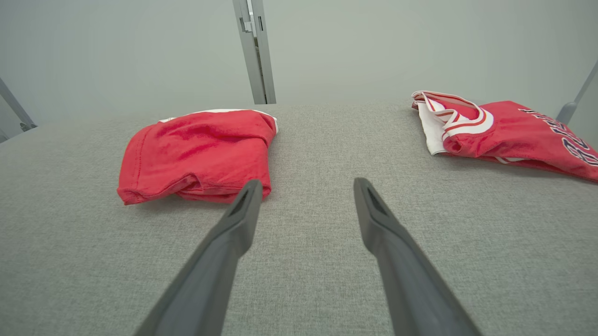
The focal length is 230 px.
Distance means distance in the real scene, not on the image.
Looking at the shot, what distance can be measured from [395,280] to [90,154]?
441mm

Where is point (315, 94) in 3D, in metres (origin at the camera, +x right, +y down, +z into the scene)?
(0.057, -0.236, 0.756)

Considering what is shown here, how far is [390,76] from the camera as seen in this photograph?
0.70 m

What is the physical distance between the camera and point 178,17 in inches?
25.67

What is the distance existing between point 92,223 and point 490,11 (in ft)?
3.04

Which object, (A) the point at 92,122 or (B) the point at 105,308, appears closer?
(B) the point at 105,308

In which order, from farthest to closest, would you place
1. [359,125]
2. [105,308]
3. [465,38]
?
[465,38], [359,125], [105,308]

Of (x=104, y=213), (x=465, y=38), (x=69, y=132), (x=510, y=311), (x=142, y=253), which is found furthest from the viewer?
(x=465, y=38)

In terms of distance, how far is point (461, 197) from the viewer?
0.23m

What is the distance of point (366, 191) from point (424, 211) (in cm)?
15.3

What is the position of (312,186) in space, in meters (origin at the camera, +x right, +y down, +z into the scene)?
(0.015, 0.021, 0.250)

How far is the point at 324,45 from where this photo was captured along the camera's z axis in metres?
0.67

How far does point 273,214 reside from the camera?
224 mm

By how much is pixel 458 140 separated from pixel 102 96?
109.0 centimetres

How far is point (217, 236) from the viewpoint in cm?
7.6

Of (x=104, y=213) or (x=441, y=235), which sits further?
(x=104, y=213)

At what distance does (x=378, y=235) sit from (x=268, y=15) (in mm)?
716

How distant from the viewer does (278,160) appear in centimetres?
28.9

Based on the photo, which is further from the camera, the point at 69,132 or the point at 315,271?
the point at 69,132

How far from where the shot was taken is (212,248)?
0.07m

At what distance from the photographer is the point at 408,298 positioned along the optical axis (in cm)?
6.2

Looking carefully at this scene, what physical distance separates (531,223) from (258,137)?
0.28 m

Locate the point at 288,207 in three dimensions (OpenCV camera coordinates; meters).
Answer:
(-0.009, 0.041, 0.229)
